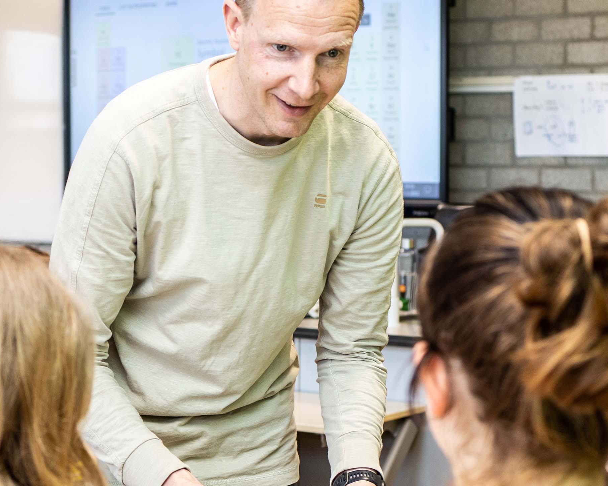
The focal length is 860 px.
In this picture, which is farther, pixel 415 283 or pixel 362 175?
pixel 415 283

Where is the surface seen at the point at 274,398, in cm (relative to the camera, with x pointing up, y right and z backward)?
(-27, -5, -147)

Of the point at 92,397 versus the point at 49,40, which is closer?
the point at 92,397

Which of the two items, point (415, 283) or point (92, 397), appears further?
point (415, 283)

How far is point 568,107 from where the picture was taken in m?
3.19

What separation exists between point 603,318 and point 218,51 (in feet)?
9.58

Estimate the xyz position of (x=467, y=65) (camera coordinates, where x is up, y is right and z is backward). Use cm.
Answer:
(69, 64, -333)

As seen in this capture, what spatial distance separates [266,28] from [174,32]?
233 cm

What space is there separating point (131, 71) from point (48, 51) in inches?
23.1

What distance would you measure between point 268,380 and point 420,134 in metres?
1.87

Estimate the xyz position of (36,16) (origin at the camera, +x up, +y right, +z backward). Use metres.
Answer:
(1.03, -1.21, -3.90)

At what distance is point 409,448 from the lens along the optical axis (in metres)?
2.53

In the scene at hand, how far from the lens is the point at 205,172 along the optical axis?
1.34 m

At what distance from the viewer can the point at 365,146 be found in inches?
58.1

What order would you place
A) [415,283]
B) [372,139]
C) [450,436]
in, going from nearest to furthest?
1. [450,436]
2. [372,139]
3. [415,283]

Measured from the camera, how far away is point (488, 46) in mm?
3300

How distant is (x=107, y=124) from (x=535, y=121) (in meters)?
2.28

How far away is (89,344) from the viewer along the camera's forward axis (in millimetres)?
844

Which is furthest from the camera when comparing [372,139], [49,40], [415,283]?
[49,40]

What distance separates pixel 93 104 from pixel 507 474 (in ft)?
10.4

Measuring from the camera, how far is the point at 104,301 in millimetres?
1278

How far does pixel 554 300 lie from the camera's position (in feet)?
2.12

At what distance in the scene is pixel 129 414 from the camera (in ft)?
4.06
